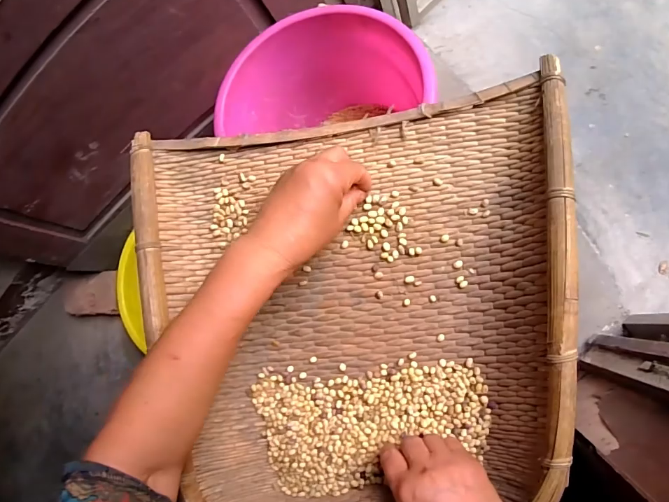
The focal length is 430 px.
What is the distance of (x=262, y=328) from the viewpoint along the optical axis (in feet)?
1.440

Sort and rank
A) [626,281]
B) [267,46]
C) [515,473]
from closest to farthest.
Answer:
[515,473] < [267,46] < [626,281]

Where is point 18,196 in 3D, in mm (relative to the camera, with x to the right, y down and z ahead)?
(-592, -98, 642)

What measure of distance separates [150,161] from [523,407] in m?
0.435

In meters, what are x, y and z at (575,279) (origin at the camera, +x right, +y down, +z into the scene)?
(0.185, 0.023, 0.296)

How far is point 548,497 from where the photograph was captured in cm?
26.4

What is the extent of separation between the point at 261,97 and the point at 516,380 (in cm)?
62.5

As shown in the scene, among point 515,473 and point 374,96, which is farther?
point 374,96

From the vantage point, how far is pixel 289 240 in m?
0.334

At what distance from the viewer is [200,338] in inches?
11.90

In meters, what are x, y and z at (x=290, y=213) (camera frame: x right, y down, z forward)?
(-0.034, -0.029, 0.336)

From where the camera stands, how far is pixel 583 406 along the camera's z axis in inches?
20.82

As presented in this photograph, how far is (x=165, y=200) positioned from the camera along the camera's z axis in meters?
0.435

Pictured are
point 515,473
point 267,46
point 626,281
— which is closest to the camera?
point 515,473

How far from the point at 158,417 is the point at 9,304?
1127 mm

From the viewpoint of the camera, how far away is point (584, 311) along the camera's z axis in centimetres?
74.4

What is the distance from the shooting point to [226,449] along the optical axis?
0.400 meters

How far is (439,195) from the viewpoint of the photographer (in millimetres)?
407

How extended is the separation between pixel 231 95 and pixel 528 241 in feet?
1.768

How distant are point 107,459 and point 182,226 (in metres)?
0.250

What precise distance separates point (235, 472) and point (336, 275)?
0.233 metres
